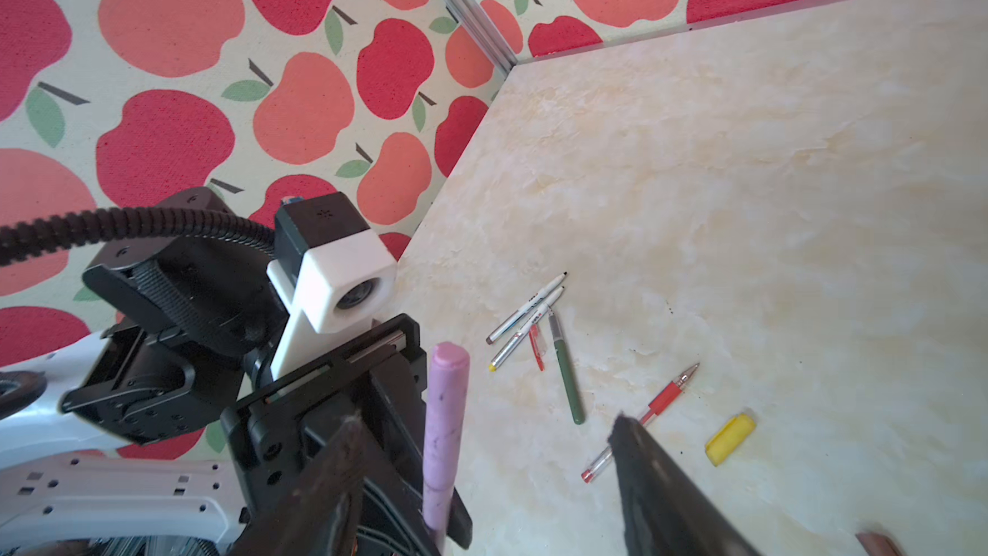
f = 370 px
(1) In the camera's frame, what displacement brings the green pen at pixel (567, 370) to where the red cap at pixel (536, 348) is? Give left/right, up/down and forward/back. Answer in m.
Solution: left 0.026 metres, up 0.009 metres and forward 0.042 metres
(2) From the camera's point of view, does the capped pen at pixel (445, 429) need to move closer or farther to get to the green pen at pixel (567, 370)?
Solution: farther
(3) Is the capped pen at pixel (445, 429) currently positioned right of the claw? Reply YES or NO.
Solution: NO
